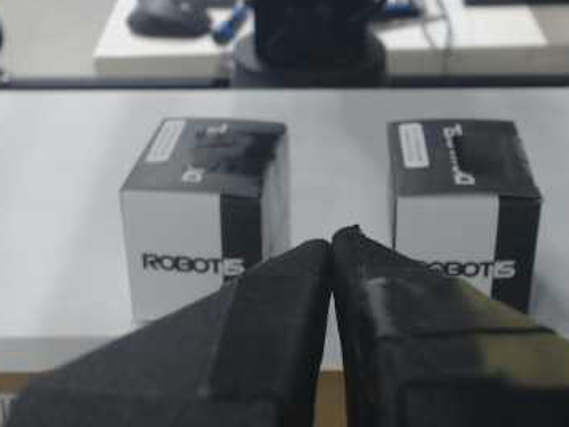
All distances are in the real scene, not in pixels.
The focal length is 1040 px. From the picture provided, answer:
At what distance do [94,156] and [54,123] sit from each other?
0.160 feet

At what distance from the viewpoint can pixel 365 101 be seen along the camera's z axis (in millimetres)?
547

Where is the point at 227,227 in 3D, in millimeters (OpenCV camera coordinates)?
(-19, 5, 349)

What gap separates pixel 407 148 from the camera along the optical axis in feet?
1.253

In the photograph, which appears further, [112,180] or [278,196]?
[112,180]

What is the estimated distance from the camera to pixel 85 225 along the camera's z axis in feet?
1.444

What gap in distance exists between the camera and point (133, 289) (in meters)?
0.364

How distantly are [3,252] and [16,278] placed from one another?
0.021m

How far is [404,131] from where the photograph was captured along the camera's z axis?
398 millimetres

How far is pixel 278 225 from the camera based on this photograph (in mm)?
383

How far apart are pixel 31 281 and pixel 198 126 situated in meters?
0.089

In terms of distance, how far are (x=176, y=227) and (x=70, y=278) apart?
0.073 meters

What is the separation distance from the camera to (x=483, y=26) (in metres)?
1.170

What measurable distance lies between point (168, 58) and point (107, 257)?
0.725 metres

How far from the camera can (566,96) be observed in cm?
54.6

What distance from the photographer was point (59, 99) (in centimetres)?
56.1

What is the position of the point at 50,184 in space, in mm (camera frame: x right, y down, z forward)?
(-107, -13, 476)

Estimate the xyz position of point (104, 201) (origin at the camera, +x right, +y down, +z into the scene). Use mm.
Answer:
(-79, -5, 458)

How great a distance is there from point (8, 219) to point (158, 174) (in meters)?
0.118
